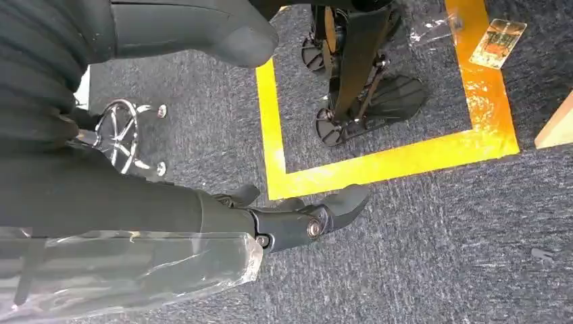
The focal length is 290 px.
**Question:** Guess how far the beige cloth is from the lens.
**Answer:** No beige cloth in this image

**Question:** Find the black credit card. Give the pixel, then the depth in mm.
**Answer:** No black credit card visible

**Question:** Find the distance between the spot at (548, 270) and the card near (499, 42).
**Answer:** 385 mm

